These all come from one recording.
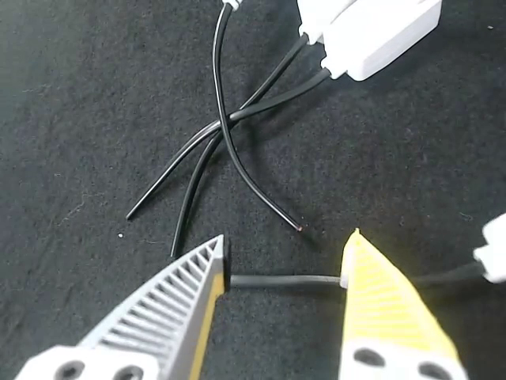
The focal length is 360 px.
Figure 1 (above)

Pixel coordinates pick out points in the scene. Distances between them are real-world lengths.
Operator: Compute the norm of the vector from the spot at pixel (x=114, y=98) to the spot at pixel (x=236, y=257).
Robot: Around 12.9 cm.
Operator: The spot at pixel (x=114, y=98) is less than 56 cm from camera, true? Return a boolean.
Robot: True
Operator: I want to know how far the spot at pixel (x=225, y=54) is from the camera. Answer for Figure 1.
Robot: Close to 21.0 cm.
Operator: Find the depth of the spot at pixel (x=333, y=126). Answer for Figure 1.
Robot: 17.5 cm from the camera.
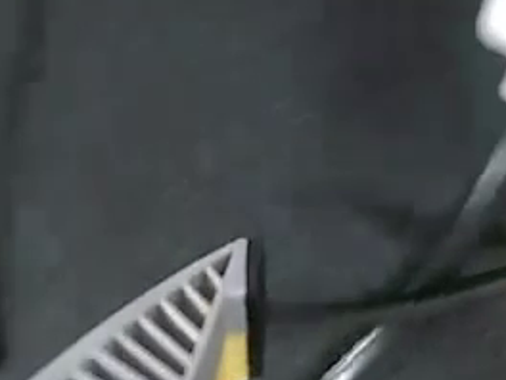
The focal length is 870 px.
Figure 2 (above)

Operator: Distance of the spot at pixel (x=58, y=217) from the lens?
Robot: Roughly 17.6 cm from the viewpoint.
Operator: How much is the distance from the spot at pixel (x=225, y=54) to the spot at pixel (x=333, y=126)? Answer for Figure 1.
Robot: Roughly 8.0 cm in a straight line.
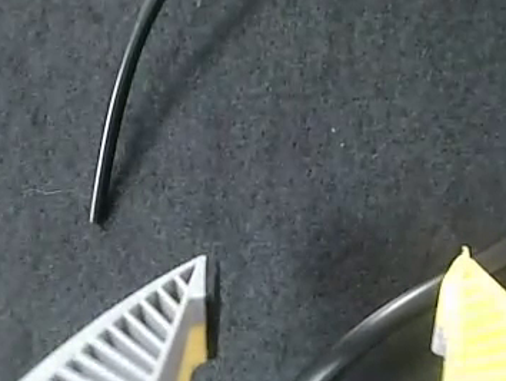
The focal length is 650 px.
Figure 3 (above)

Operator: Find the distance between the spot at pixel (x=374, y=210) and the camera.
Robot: About 14.9 cm from the camera.
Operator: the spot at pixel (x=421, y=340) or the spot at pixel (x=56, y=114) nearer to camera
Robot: The nearer one is the spot at pixel (x=421, y=340).
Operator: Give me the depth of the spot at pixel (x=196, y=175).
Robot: 16.4 cm from the camera.
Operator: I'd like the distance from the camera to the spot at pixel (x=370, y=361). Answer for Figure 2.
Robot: I'd estimate 16.4 cm.
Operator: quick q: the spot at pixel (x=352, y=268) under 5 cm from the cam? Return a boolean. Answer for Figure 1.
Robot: False
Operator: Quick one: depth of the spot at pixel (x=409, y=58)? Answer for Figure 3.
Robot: Somewhere near 15.3 cm.
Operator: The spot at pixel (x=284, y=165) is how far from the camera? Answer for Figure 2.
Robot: Its depth is about 16.1 cm.
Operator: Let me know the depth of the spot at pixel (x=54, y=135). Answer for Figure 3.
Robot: Approximately 17.8 cm.
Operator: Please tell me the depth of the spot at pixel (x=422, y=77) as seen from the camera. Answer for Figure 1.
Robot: Maybe 17.0 cm.
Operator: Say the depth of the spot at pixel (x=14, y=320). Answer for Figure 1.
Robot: It's roughly 19.5 cm from the lens.
